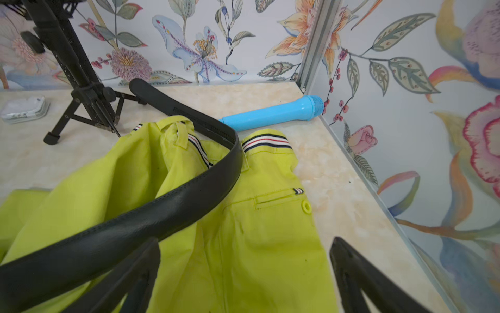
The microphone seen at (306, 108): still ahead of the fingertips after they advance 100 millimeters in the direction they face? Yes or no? Yes
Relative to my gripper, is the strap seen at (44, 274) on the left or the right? left
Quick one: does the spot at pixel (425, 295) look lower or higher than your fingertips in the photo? Lower
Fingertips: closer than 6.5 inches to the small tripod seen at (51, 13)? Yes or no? No
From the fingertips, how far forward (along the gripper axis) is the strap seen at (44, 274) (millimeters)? 6
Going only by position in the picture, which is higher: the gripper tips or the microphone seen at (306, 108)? The microphone seen at (306, 108)
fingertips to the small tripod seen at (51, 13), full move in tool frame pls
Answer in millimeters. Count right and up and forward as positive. [-219, 128, 174]
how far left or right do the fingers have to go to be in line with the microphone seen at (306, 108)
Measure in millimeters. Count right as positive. 124
